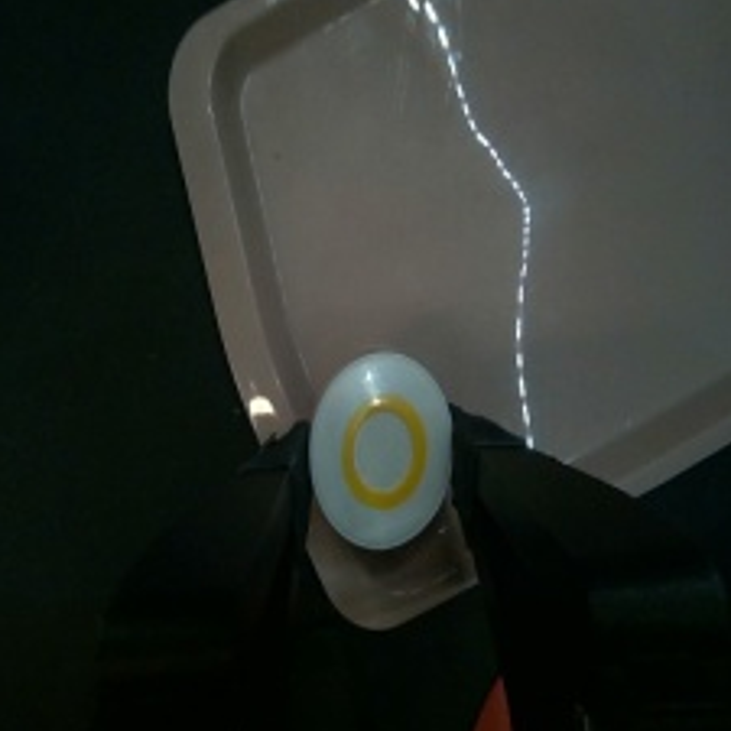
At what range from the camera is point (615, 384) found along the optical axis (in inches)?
7.40

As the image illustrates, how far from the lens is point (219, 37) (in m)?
0.178

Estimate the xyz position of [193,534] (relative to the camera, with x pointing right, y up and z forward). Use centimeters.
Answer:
(-3.0, -2.2, 8.7)

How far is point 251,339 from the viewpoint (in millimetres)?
176

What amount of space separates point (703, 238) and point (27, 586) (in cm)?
26.5

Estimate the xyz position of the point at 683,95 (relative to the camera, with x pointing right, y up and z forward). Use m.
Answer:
(0.117, 0.075, 0.191)

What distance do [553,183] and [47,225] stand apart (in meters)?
0.185

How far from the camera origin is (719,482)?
18.9cm

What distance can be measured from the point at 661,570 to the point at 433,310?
0.120 meters

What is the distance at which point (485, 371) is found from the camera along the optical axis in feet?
0.611

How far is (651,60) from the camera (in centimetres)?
19.1

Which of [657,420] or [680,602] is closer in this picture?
[680,602]

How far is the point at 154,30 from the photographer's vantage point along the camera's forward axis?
0.184 metres

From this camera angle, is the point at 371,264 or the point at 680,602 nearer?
the point at 680,602

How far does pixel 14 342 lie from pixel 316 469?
12.6 centimetres

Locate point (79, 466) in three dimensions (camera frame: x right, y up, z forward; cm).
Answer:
(-10.3, -2.7, 18.0)

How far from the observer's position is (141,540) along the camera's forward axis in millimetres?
181

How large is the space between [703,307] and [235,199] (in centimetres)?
17.3

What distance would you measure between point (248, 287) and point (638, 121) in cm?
14.9

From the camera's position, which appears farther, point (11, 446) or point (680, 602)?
point (11, 446)

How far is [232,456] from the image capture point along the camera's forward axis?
0.182 meters
